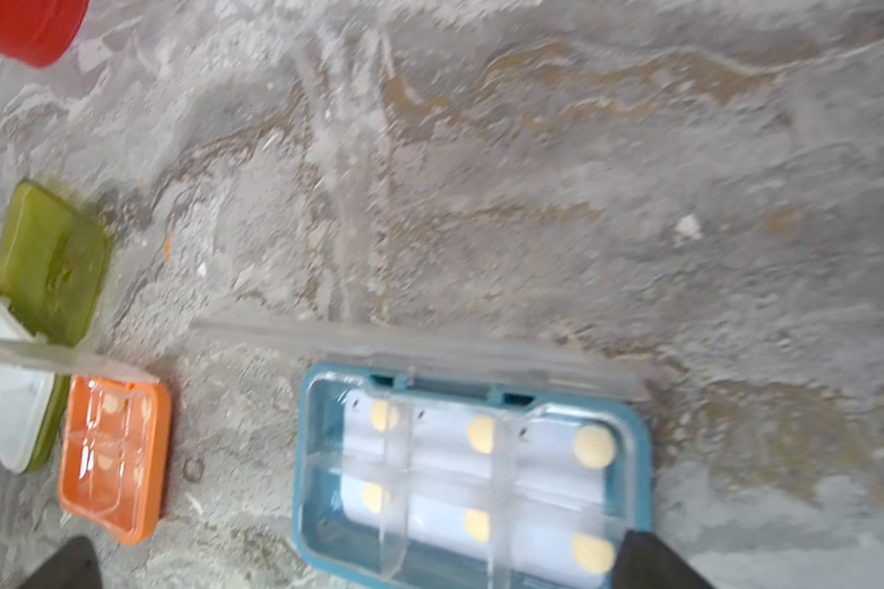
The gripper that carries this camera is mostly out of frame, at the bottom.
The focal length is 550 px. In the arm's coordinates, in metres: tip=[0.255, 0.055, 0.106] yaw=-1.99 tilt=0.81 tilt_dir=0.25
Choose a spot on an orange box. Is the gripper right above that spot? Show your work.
Orange box: at (115, 420)
Going straight down, the gripper lands at: (533, 466)
Error right in the picture ≈ -0.202 m
Error up in the picture ≈ -0.001 m
Picture right, in the arm's axes = (cos(yaw), sin(yaw)) = (cos(-1.99), sin(-1.99)) = (-0.407, -0.913)
Picture up, in the arm's axes = (-sin(yaw), cos(yaw)) = (0.913, -0.407)
Move = error right × picture right + error up × picture up = -0.202 × (-0.407, -0.913) + (-0.001) × (0.913, -0.407) = (0.081, 0.185) m
New position = tip + move = (0.255, 0.055) + (0.081, 0.185) = (0.336, 0.240) m
Length of the move = √(0.081² + 0.185²) = 0.202 m
Lined up (within 0.02 m)? 0.202 ≥ 0.02, so no
